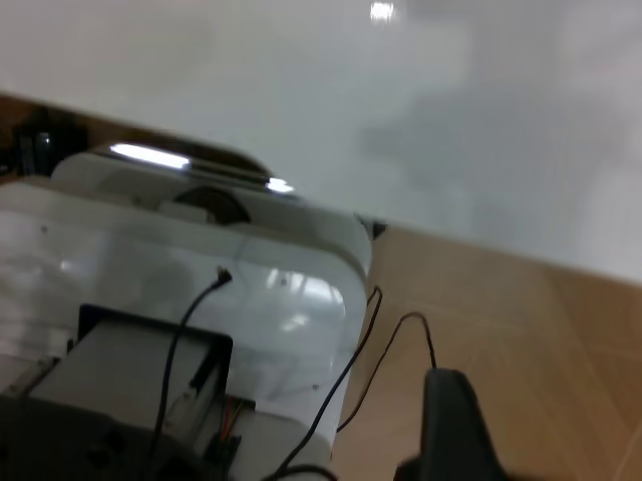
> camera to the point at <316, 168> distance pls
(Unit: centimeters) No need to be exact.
42 cm
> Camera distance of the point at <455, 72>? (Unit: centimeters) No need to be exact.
39 cm
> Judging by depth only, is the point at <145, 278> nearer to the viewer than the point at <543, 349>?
yes
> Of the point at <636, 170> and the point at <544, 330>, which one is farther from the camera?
the point at <544, 330>
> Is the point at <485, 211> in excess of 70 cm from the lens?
no
